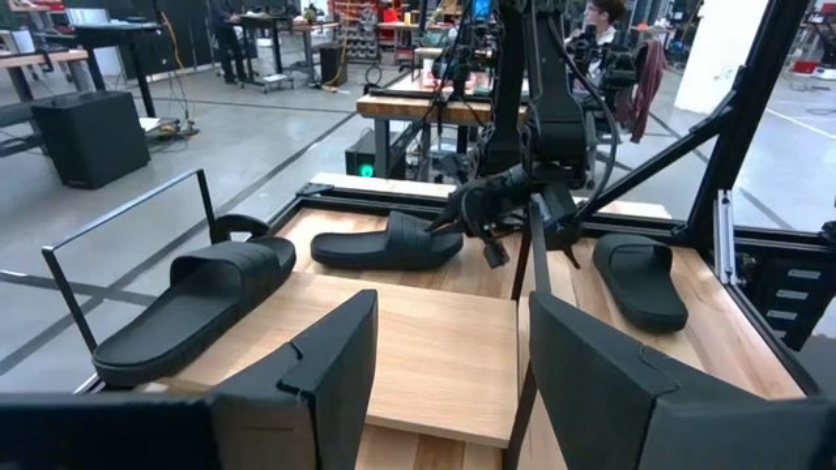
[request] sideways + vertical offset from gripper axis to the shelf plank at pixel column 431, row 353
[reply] right by 0.001 meters / down by 0.216 meters
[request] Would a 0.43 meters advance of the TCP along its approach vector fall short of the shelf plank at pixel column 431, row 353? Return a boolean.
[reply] false
